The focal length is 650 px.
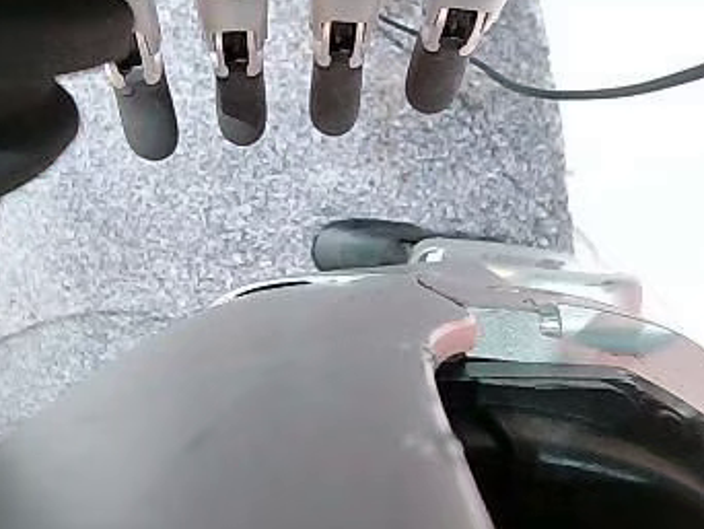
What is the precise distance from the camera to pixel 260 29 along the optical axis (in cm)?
16.5

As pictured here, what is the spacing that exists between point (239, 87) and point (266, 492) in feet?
0.422

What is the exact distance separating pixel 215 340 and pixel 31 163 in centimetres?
5.9

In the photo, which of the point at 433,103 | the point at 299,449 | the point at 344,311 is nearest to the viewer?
the point at 299,449

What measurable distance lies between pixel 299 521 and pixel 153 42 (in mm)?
114

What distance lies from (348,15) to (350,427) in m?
0.101

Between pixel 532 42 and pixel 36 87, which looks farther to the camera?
pixel 532 42

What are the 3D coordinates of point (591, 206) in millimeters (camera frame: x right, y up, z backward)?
(217, 52, -632)

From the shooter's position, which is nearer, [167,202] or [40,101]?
[40,101]

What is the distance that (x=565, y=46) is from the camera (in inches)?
25.05

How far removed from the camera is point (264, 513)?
7.7 centimetres

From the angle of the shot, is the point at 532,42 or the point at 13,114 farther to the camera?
the point at 532,42

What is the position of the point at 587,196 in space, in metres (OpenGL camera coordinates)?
(0.214, 0.062, -0.633)

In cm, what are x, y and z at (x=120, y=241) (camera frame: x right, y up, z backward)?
(-24.3, 2.3, -66.1)

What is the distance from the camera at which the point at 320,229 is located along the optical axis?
2.106ft

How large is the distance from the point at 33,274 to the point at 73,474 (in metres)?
0.671

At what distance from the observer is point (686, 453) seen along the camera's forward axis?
143 millimetres

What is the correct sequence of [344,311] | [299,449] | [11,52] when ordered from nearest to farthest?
[11,52], [299,449], [344,311]

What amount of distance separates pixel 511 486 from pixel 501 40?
1.834 feet

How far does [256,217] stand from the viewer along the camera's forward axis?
647 millimetres

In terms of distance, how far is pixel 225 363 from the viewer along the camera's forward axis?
106 millimetres

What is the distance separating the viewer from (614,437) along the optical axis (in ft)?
0.485

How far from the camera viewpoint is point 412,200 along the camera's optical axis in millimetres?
640
